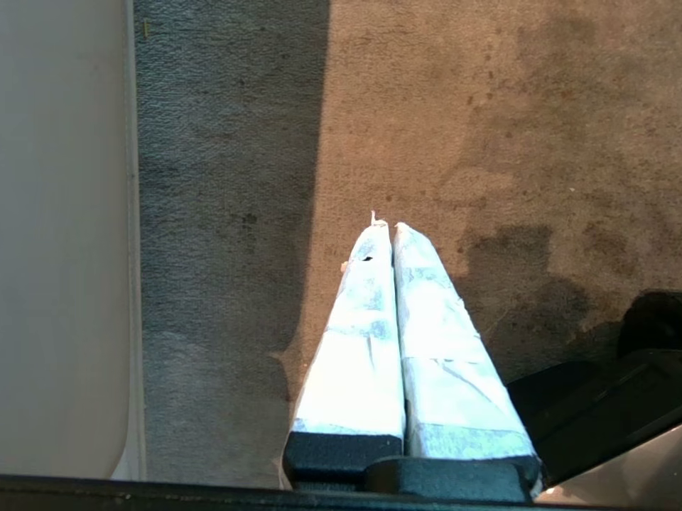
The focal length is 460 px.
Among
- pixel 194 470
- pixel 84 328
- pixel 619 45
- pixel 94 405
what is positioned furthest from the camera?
pixel 194 470

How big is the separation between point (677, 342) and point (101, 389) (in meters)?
0.509

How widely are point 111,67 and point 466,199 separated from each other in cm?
35.3

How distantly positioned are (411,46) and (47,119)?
1.135 ft

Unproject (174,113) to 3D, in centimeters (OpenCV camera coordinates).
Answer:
(-17.6, -15.0, 49.1)

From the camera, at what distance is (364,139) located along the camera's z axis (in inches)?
19.21

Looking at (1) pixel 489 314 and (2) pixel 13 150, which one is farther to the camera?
(1) pixel 489 314

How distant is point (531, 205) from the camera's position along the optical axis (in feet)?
1.634

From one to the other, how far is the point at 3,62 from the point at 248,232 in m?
0.330

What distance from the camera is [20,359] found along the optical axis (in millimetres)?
235

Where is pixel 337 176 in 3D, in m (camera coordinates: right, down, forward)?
(-0.003, -0.085, 0.500)

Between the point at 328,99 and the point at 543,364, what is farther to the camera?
the point at 543,364

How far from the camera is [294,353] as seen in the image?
0.562m

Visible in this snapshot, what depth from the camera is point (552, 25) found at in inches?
17.68

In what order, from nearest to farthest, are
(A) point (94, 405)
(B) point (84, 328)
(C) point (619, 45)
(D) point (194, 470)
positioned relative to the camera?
(B) point (84, 328), (A) point (94, 405), (C) point (619, 45), (D) point (194, 470)

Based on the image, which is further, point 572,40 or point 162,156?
point 162,156

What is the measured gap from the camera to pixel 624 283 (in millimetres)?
516

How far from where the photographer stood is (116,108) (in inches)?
12.19

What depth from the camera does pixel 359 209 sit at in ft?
1.669

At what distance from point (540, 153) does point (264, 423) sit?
1.507 ft

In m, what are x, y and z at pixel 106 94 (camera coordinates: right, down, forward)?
(-0.148, -0.102, 0.293)

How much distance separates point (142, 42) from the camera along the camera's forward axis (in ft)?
1.552

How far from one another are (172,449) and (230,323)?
20.5cm
